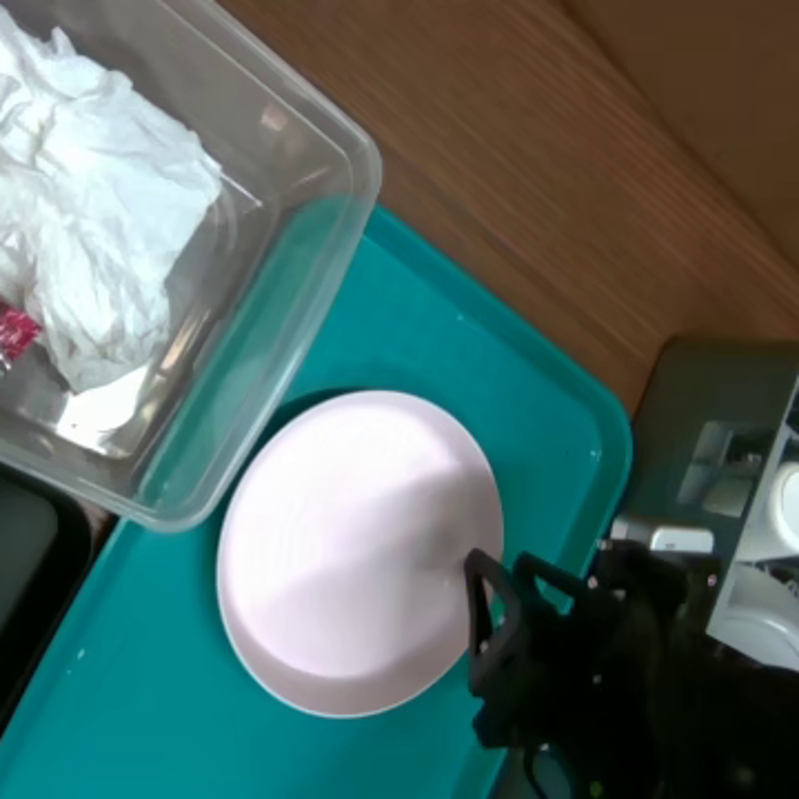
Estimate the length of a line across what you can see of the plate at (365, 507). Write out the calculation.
True size ≈ 18.9 cm
Edges: (298, 706), (415, 399)
Apparent size = sqrt((415 - 298)^2 + (706 - 399)^2) = 329 px
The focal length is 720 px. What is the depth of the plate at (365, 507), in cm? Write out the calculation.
Depth = focal length * true size / apparent size = 720 * 18.9 / 329 = 41.4 cm
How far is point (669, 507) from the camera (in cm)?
47.5
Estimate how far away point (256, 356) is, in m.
0.320
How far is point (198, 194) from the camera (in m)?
0.355
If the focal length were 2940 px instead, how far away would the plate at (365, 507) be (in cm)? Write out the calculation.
Depth = focal length * true size / apparent size = 2940 * 18.9 / 329 = 168.9 cm
